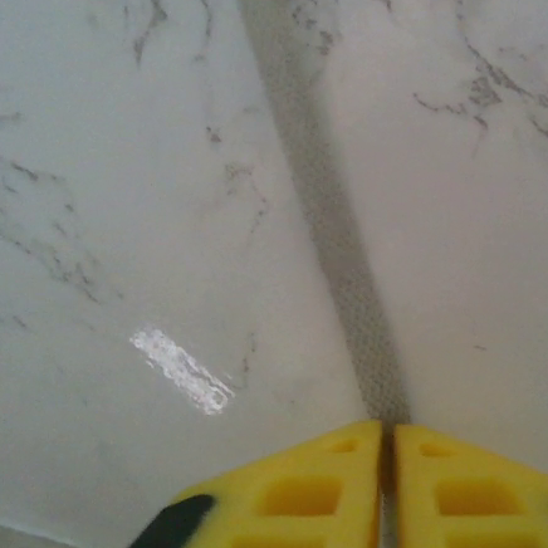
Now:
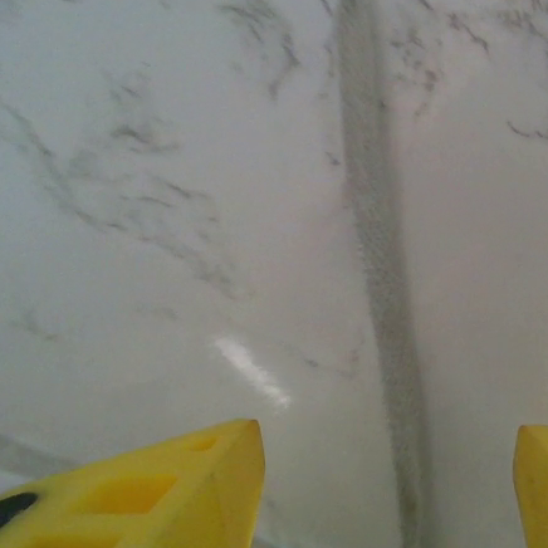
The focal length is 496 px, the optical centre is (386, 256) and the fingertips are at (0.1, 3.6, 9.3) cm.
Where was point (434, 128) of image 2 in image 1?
[331, 100]
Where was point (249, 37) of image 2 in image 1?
out of view
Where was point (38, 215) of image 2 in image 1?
out of view
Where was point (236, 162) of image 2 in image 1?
[96, 137]
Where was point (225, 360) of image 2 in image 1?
[93, 375]
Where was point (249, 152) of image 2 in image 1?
[111, 125]
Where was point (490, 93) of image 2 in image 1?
[394, 60]
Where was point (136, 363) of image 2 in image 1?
out of view
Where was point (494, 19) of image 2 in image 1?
out of view
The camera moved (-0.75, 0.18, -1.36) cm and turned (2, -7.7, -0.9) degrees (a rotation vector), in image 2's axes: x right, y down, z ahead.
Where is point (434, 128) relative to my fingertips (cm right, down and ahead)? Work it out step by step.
Match in image 1: (331, 100)
Lens distortion: small
With the camera's turn undone = (331, 100) rotated by (-2, 7.7, 0.9) degrees = (400, 119)
Disparity in x = 400 - 434 = -34 px
Pixels from centre = 400 - 386 = 14 px
Depth = (focal length * move right - pixels from centre * move ahead) / disparity = (496 * (-0.75) - 14 * (-1.36)) / (-34) = (-372 - (-19.04)) / (-34) = -352.96 / (-34) = 10.4 cm
Right of the camera = (x - centre x) * depth / focal length = (434 - 386) * 10.4 / 496 = 1.0 cm
Down from the camera = (y - centre y) * depth / focal length = (128 - 256) * 10.4 / 496 = -2.7 cm
From the fingertips = (right, down, depth) - fingertips = (1.0, -2.7, 10.4) - (0.1, 3.6, 9.3) = (0.9, -6.3, 1.1) cm
Between the fingers? no
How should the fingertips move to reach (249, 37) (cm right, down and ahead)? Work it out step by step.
Match in image 1: out of view, so can't triangulate
Depth ~ 11.3 cm
Right of the camera = (x - centre x) * depth / focal length = (249 - 386) * 11.3 / 496 = -3.1 cm
Down from the camera = (y - centre y) * depth / focal length = (37 - 256) * 11.3 / 496 = -5.0 cm
From the fingertips = (right, down, depth) - fingertips = (-3.1, -5.0, 11.3) - (0.1, 3.6, 9.3) = (-3.2, -8.6, 2.0) cm
Between the fingers? no
